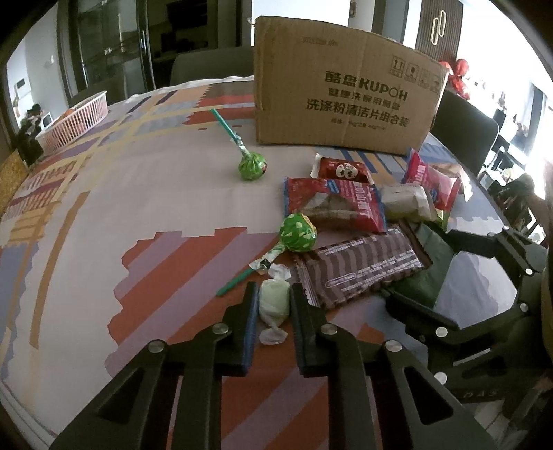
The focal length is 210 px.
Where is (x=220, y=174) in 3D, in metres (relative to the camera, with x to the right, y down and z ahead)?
(-0.053, -0.060, 0.197)

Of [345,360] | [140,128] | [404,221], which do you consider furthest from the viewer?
[140,128]

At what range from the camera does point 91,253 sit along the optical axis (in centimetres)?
13.5

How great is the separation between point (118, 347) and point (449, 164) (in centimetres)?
38.0

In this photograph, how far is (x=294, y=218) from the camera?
13.4 cm

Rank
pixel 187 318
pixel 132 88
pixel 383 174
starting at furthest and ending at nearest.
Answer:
1. pixel 132 88
2. pixel 383 174
3. pixel 187 318

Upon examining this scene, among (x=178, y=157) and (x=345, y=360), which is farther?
(x=178, y=157)

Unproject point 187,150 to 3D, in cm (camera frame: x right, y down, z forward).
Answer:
(-10.4, -10.3, 22.7)

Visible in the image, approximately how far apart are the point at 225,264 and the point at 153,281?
0.175 ft

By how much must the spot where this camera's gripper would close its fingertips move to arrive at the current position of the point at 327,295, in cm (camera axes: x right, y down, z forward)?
(3.2, 0.1, -0.9)

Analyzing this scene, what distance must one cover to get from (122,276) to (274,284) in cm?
11.3

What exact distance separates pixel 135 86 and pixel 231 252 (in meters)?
1.780

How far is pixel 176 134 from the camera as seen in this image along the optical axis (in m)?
0.257

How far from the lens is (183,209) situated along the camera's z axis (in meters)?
0.168

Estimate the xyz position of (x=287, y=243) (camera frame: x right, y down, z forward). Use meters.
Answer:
(0.008, 0.005, 0.134)

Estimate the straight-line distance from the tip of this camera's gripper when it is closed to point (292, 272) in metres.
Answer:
0.016

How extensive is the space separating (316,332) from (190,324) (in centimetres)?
7.8

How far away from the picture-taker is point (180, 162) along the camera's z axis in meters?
0.212

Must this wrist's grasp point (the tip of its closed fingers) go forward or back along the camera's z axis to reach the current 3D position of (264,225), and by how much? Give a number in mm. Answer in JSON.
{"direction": "forward", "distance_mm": 30}

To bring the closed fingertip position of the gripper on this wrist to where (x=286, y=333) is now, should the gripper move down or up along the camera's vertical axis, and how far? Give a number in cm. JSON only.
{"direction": "down", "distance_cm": 2.0}

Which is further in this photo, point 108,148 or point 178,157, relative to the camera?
point 108,148

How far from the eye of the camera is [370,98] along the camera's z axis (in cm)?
17.8

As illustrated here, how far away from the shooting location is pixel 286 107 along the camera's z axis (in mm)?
190

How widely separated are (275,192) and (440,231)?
155mm

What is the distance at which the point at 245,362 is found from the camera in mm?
62

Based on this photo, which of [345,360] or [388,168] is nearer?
[345,360]

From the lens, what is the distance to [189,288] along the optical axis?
126 millimetres
